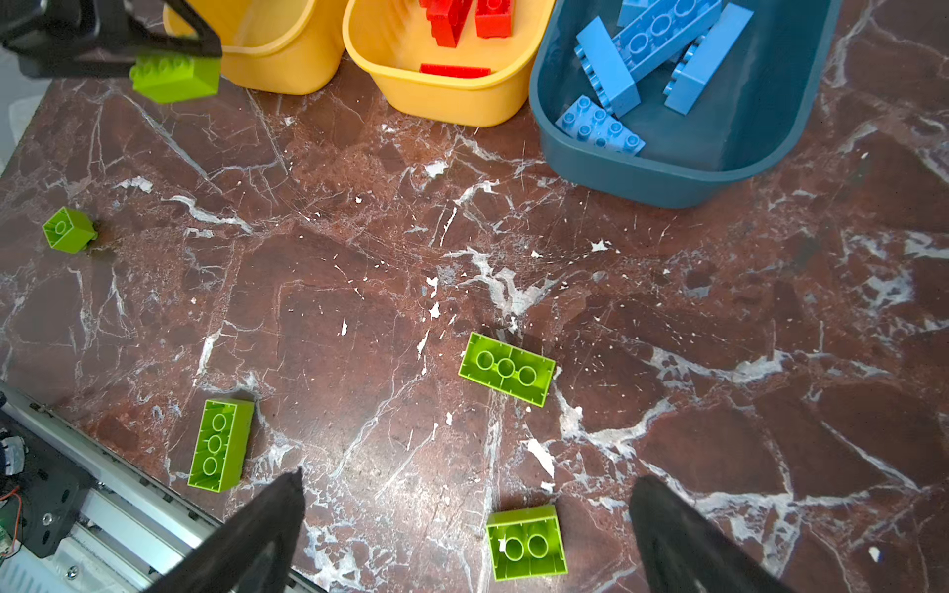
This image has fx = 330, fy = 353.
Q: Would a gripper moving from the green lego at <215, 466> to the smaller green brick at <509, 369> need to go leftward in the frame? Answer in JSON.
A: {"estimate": "no"}
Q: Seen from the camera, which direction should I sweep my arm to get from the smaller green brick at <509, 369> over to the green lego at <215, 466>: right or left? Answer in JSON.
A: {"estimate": "left"}
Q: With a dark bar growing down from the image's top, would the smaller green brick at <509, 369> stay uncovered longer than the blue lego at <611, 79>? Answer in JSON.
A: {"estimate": "yes"}
